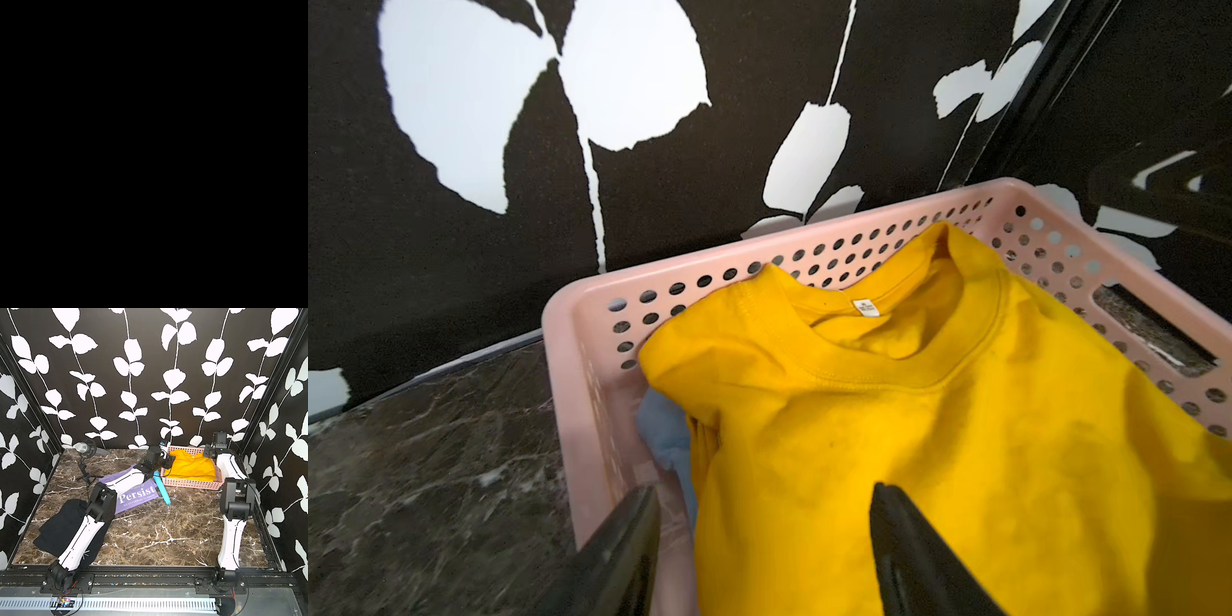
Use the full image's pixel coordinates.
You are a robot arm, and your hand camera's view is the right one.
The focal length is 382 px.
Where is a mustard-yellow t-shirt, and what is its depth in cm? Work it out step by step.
Pixel: (936, 455)
Endpoints: (641, 429), (1204, 429)
Apparent size = 1204 − 641 = 563 px
True size ≈ 28.3 cm
Distance = focal length × true size ÷ apparent size = 382 × 28.3 ÷ 563 = 19.2 cm
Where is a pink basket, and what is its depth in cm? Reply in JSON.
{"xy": [581, 308], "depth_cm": 17.3}
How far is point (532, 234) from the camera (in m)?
0.23
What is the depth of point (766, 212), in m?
0.33
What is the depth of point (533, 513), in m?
0.18
